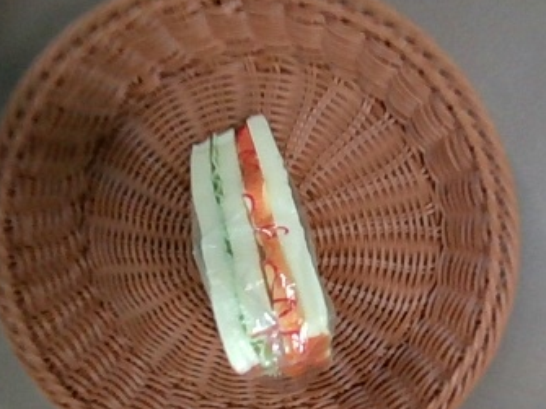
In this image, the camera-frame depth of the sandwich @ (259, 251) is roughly 34.6 cm.
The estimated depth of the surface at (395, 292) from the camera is 38.0 cm.
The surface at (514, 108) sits 36.5 cm from the camera.
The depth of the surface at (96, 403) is 37.6 cm.
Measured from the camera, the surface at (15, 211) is 36.2 cm away.
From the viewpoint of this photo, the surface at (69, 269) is 39.1 cm away.
